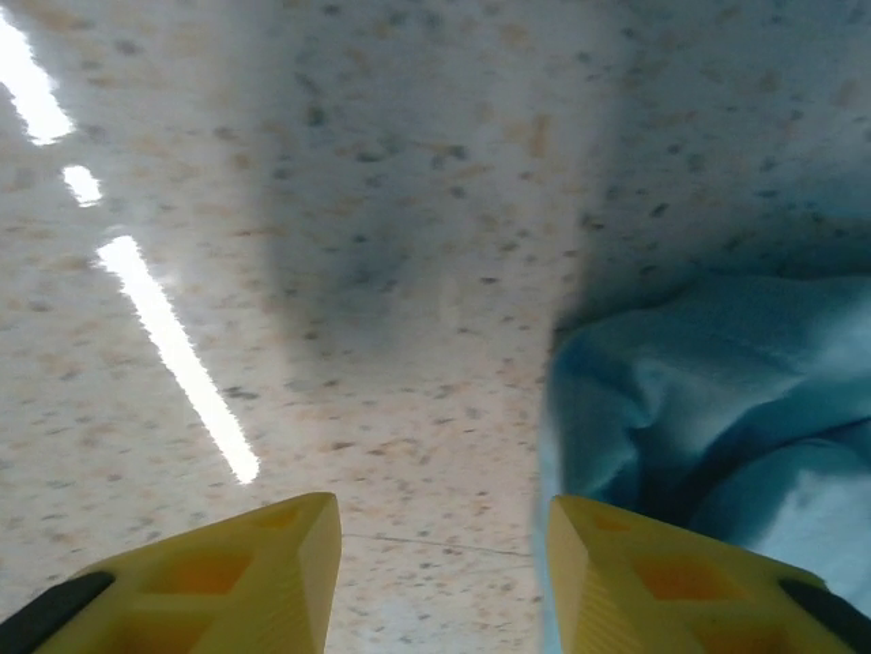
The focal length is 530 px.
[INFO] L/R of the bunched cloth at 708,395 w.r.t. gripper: Right.
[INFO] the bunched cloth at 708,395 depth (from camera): 10 centimeters.
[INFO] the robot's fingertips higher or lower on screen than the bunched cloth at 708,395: Lower.
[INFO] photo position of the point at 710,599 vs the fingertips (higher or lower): Lower.
